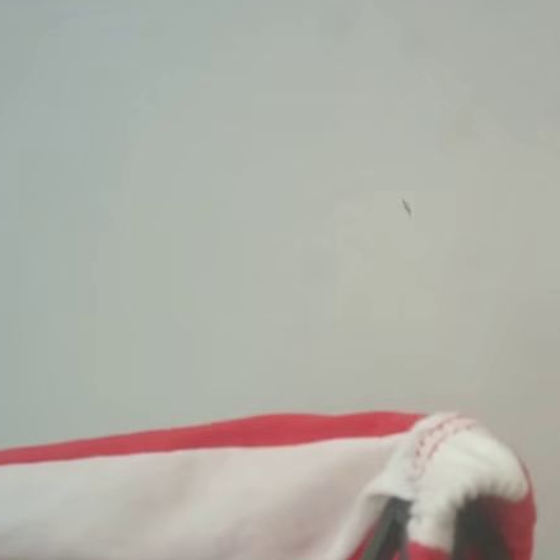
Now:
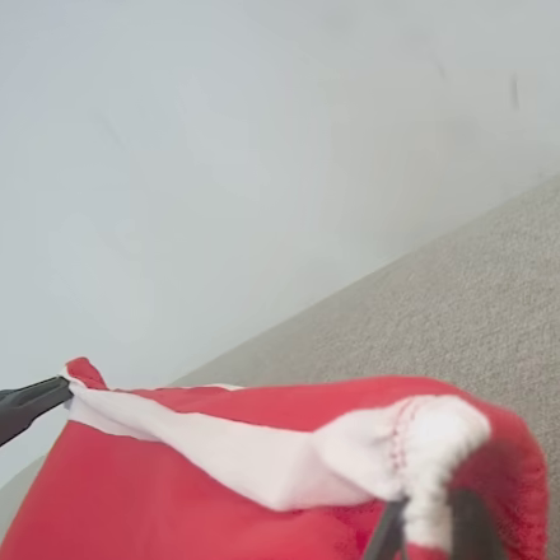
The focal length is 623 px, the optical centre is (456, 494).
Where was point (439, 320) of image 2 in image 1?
out of view
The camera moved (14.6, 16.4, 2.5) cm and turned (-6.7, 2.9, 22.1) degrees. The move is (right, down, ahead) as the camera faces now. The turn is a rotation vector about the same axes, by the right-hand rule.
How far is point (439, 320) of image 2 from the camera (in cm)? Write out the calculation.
Match in image 1: out of view, so can't triangulate
Estimated depth ≈ 23.6 cm
